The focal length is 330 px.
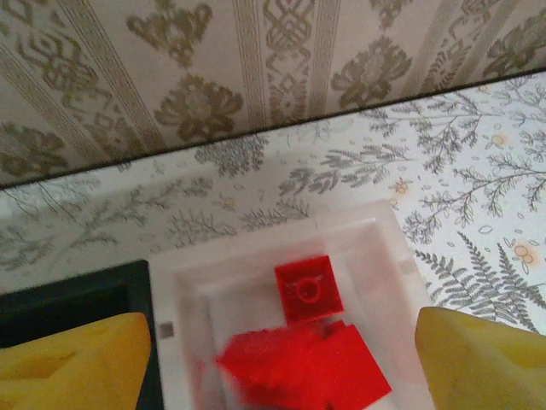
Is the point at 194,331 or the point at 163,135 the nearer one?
the point at 194,331

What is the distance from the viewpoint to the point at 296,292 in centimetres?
18.3

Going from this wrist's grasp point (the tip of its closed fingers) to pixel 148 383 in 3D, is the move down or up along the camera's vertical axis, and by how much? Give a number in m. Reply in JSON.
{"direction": "down", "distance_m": 0.038}

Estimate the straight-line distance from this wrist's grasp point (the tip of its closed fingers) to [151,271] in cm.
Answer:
8.3

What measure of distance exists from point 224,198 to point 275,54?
4.31 inches

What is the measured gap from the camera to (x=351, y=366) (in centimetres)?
17.5

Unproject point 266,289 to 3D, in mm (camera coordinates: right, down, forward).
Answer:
(-6, 56, 219)

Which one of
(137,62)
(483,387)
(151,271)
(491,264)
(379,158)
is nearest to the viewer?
(483,387)

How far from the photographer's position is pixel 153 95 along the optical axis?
23.5cm

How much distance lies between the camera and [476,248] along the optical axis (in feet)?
0.77

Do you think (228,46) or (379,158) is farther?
(379,158)

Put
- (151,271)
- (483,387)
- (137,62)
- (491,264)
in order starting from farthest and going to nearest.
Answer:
(491,264) → (137,62) → (151,271) → (483,387)

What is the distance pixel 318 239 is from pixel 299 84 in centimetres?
14.7

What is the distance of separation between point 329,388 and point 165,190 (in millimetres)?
178

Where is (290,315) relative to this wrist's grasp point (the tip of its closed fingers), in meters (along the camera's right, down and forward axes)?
(0.006, 0.025, 0.086)

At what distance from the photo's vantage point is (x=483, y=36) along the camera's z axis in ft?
0.86

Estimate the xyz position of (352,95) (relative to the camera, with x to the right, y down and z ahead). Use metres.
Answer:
(0.067, -0.096, 0.288)

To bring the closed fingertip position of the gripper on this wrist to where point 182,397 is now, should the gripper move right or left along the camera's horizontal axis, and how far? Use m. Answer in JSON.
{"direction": "left", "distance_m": 0.040}

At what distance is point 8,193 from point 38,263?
2.73 inches

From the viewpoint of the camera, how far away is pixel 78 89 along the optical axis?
8.48 inches

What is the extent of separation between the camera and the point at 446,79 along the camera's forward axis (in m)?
0.30

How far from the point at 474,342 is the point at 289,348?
0.365 ft

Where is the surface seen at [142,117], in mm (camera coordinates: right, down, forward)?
(-101, -67, 251)

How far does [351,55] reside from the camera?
24.7cm

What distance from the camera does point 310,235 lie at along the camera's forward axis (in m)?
0.16

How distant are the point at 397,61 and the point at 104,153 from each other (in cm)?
25.1

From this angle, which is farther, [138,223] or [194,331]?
[138,223]
